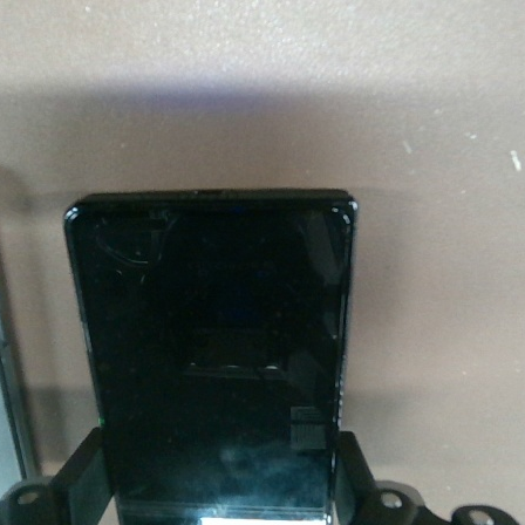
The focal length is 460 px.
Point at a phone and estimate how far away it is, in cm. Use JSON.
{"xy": [213, 292], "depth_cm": 11.1}
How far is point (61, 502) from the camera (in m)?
0.11
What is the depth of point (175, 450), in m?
0.13
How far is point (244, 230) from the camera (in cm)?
10.5
